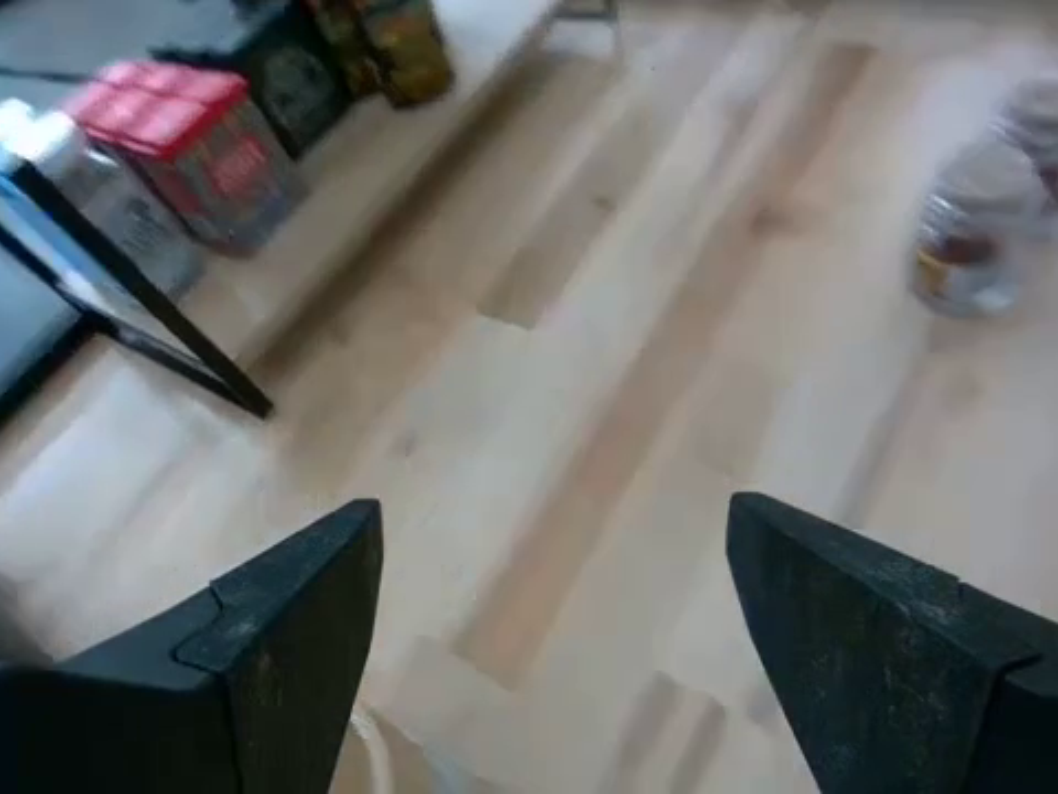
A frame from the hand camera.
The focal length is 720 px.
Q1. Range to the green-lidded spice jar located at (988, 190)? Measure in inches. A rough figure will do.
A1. 10 in

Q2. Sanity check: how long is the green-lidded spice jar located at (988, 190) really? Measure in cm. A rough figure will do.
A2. 7 cm

